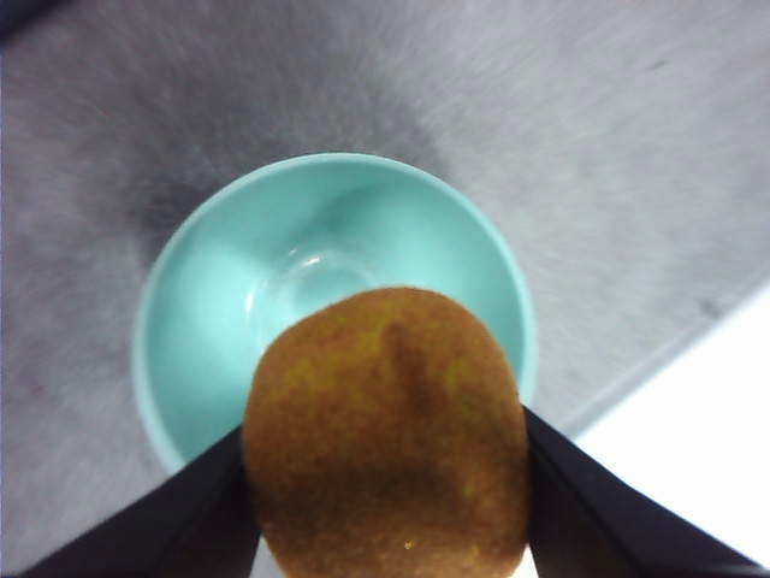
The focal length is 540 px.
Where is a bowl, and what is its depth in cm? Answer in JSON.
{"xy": [308, 231], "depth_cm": 20.7}
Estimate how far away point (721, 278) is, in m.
0.244
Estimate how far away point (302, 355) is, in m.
0.094
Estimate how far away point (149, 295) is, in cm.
17.0
